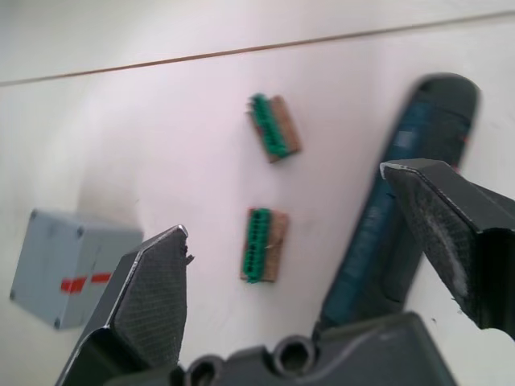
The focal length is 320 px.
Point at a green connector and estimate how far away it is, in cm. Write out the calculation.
Location: (261, 216)
Edges: (251, 282), (261, 208)
Span in pixels = sqrt((261 - 251)^2 + (282 - 208)^2) = 75 px
Actual span: about 4.3 cm
Depth = focal length * actual span / span in pixels = 320 * 4.3 / 75 = 18.3 cm
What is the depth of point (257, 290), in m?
0.185
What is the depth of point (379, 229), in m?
0.144
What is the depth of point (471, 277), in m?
0.064
